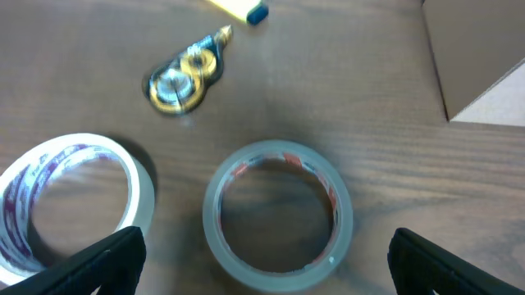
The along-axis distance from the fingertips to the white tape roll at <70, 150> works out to 8.9cm.
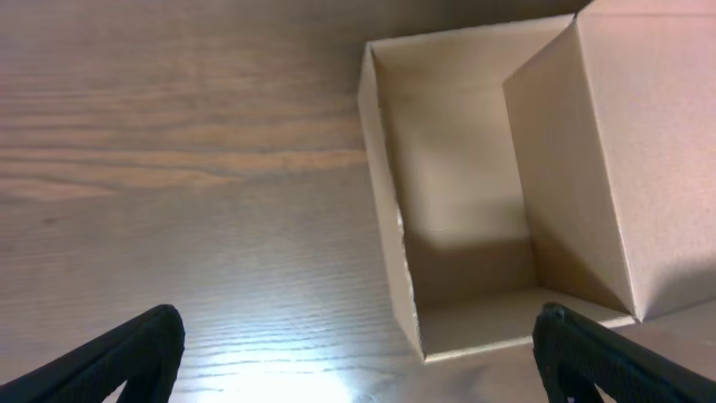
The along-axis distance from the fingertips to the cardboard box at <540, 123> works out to 20.8cm.
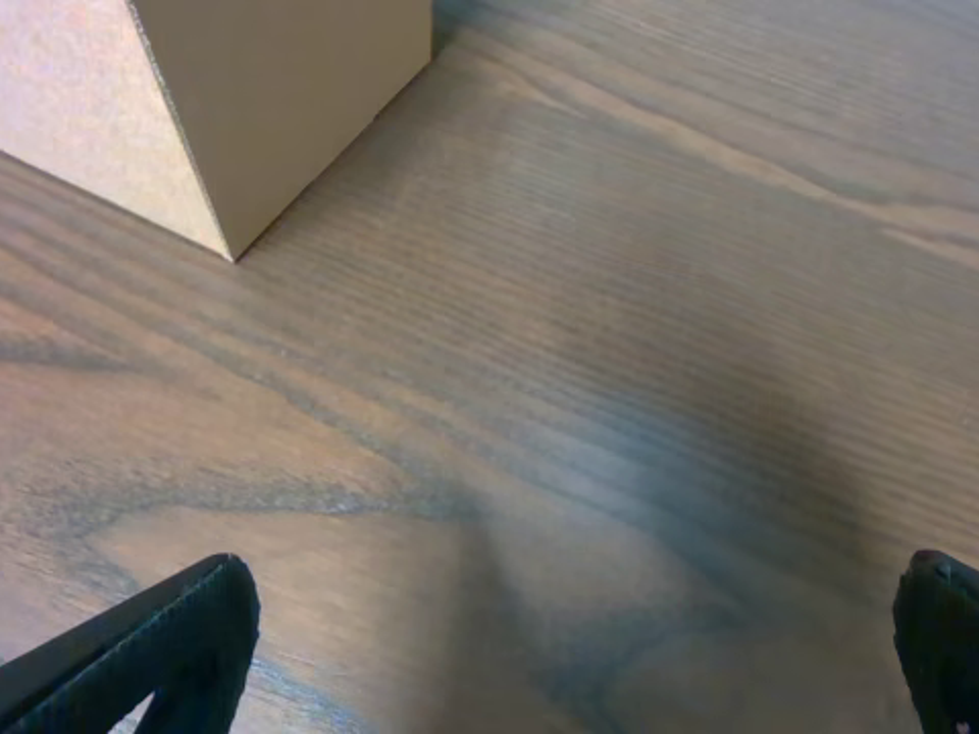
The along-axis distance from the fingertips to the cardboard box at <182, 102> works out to 11.3cm.
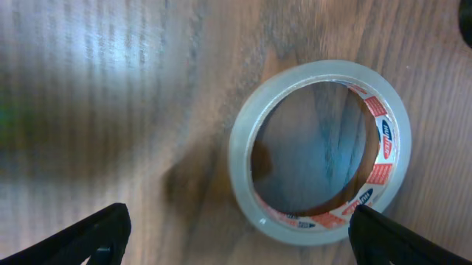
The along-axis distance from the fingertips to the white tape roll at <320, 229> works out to 1.9cm.
